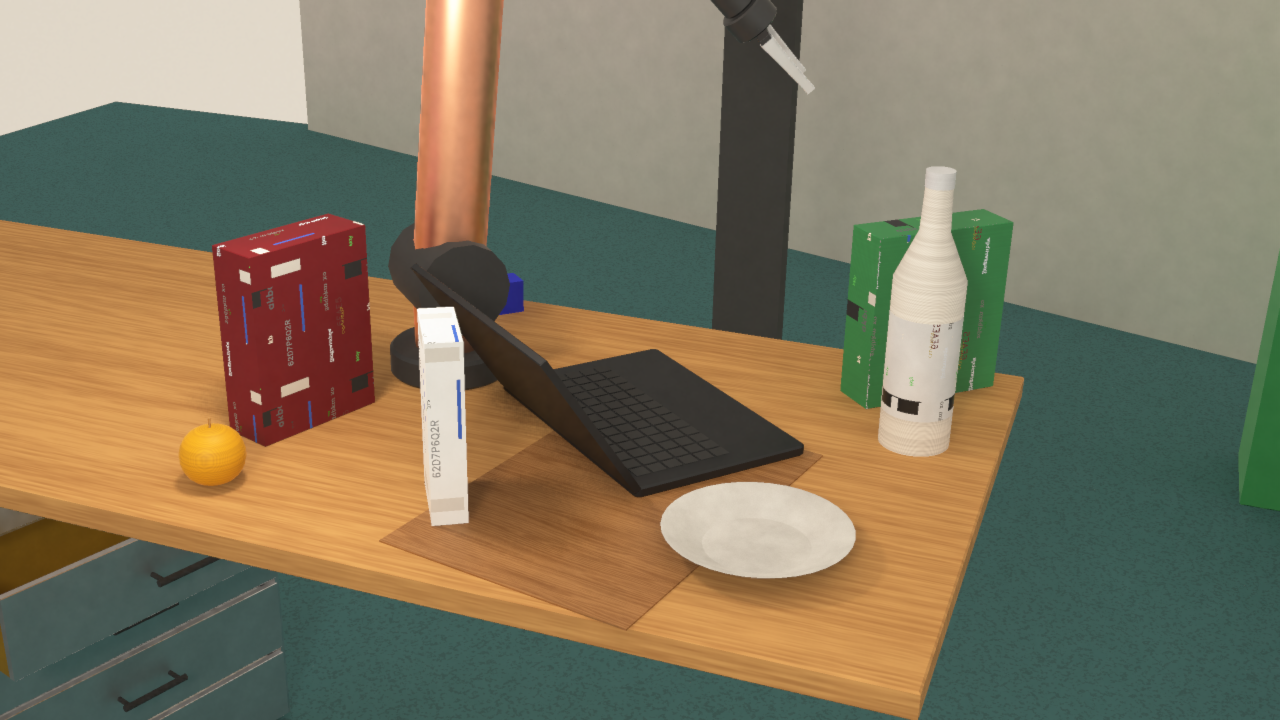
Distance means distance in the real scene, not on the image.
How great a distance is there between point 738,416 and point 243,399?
0.53 meters

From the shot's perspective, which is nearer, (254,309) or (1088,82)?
(254,309)

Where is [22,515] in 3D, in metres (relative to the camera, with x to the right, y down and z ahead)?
(-0.889, 0.224, 2.064)

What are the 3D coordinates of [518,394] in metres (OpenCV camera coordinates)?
(-0.134, 0.038, 1.587)

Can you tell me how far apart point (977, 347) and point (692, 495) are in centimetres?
46.6

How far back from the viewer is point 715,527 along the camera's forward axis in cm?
135.5

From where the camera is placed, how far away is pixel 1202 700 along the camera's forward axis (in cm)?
270.8

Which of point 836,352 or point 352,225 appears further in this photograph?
point 836,352

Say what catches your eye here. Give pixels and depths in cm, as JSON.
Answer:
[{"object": "box", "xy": [443, 415], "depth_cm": 131.2}, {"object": "bottle", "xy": [924, 330], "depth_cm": 146.2}]

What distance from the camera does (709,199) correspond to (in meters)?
5.35

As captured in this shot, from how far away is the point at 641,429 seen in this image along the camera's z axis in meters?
1.53

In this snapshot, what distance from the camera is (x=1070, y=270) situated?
14.898 feet

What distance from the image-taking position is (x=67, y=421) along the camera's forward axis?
1.55 m

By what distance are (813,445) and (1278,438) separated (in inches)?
87.92

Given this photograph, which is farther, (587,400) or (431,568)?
(587,400)

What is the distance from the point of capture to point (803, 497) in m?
1.38

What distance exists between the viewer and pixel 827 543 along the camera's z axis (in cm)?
131.9

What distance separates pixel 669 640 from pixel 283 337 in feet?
1.81
